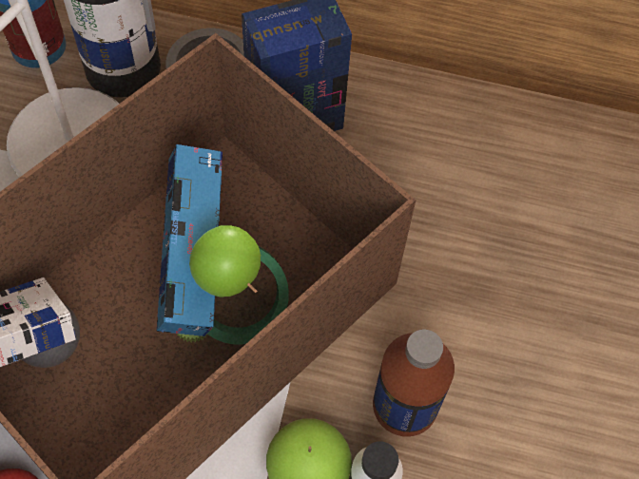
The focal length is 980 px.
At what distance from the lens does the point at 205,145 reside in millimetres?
1064

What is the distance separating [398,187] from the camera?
2.829 feet

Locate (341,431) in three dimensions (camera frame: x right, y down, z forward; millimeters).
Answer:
(21, 183, 934)

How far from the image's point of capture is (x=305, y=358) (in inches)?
36.92

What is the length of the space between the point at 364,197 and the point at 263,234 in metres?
0.15

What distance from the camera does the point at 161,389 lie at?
94.2 cm

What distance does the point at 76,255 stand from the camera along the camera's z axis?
1.01m

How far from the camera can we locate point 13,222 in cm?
88.7

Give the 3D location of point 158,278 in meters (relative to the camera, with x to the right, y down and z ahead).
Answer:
(-0.165, 0.040, 0.997)

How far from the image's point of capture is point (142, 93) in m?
0.90

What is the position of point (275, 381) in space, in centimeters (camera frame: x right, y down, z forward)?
(-4.1, 13.3, 91.1)

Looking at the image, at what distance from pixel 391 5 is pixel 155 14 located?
287mm

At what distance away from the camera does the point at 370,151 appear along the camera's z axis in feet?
3.56

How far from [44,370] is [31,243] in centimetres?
12.5

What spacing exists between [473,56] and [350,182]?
0.41 meters

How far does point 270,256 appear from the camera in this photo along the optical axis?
0.92 m
